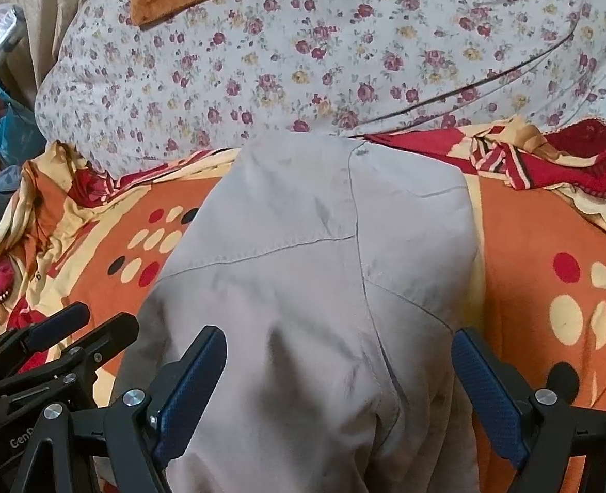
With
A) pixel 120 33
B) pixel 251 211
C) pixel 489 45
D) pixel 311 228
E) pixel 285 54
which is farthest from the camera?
pixel 120 33

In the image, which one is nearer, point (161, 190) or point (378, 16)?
point (378, 16)

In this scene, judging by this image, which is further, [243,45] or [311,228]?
[243,45]

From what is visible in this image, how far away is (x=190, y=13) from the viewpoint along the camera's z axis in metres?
0.455

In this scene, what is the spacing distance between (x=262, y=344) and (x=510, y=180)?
308 mm

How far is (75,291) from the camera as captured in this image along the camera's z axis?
1.205 ft

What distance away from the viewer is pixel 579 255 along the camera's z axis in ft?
0.654

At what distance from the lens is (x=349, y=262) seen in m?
0.165

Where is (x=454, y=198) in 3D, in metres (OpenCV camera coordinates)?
(0.094, -0.030, 0.181)

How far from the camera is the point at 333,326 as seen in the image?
14.7cm

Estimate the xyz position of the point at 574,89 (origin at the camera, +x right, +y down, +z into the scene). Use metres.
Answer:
(0.406, -0.242, 0.306)

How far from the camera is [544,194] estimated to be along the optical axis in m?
0.265

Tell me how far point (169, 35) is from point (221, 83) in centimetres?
18.7

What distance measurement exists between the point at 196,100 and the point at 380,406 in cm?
55.8

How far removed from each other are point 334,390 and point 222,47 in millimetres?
558

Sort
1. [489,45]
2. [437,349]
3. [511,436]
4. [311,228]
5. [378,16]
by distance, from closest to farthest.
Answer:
[511,436] → [437,349] → [311,228] → [489,45] → [378,16]

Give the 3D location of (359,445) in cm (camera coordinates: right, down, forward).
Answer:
(2.1, 8.1, 10.9)

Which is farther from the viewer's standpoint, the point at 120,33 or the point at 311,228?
the point at 120,33

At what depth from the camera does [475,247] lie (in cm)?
16.0

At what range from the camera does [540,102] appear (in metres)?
0.339

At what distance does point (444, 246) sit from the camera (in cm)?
15.8

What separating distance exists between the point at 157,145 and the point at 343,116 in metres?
0.374

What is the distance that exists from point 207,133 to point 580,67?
0.640 meters
